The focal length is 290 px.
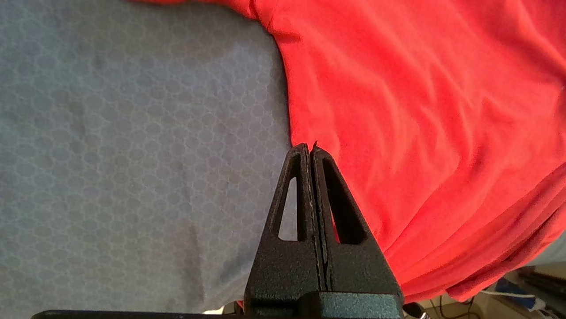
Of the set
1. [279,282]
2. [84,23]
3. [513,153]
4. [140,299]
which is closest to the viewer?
[279,282]

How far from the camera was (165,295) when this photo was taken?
189 millimetres

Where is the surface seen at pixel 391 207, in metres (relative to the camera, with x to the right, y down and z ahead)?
(0.083, 0.033, 0.218)

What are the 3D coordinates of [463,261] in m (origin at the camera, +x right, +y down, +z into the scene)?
(0.182, 0.098, 0.288)

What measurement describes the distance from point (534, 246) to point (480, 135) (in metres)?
0.146

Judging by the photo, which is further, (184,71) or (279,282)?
(184,71)

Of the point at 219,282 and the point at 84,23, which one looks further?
the point at 219,282

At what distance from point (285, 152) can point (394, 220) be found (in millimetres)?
104

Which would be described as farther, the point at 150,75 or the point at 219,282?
the point at 219,282

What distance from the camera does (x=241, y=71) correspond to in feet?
0.528

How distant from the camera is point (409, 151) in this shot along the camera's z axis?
217 mm

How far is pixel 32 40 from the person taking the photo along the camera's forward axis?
12.8cm

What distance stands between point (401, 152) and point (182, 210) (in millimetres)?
157

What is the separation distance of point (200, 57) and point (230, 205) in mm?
86

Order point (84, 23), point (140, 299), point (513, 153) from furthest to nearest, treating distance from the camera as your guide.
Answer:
point (513, 153) > point (140, 299) > point (84, 23)

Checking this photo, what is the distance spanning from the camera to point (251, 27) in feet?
0.520

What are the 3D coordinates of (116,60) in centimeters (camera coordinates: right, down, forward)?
(-8.0, -5.0, 13.9)

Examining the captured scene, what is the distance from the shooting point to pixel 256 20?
0.159m

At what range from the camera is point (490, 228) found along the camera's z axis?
0.932 feet

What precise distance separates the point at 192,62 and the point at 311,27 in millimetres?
71

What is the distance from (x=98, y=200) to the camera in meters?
0.151

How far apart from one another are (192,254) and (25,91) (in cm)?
11.8

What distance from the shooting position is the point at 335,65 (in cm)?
17.7
